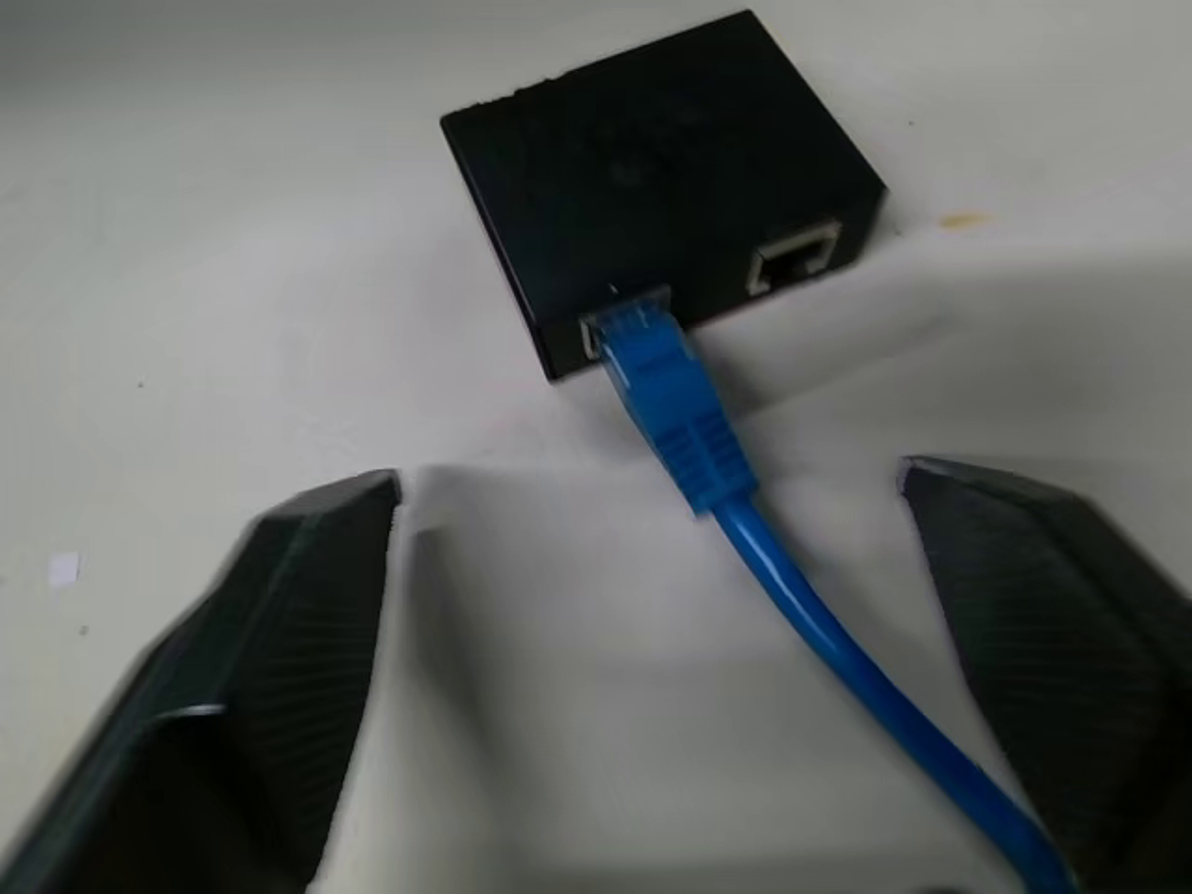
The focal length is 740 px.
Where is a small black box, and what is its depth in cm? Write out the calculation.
Position in the image: (680, 166)
Edge pixels: (497, 249), (829, 117)
Span in the image = √((829 − 497)² + (249 − 117)²) = 357 px
Real span ≈ 5.2 cm
Depth = focal length × real span ÷ span in the image = 740 × 5.2 ÷ 357 = 10.8 cm
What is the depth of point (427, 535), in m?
0.106
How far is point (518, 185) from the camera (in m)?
0.105
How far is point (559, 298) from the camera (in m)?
0.098
